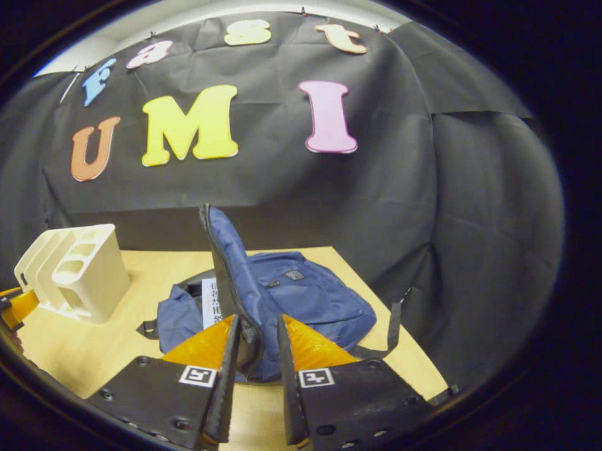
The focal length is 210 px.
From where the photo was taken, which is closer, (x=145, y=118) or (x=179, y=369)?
(x=179, y=369)

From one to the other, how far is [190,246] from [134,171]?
385mm

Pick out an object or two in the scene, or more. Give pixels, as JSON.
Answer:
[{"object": "schoolbag", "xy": [300, 300]}, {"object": "bookshelf", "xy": [74, 272]}]

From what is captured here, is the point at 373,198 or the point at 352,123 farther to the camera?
the point at 373,198

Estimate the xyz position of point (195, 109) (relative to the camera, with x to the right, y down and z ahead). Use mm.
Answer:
(-305, -436, 498)

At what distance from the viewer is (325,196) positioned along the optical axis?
661 mm

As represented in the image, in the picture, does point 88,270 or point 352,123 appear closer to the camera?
point 88,270

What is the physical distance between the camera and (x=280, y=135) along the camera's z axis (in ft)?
1.87

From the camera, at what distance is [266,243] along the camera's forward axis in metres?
0.71

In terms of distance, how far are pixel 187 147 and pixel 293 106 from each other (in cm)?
36.2

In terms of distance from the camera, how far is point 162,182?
0.56m

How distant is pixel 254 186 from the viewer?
0.61 metres

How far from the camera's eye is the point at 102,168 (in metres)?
0.47

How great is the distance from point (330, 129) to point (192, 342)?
64.6cm

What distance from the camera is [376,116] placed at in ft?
1.88

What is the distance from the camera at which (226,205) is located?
62.0cm

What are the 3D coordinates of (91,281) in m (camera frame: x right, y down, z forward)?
(-0.389, 0.111, 0.217)

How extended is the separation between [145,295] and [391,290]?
0.90 m
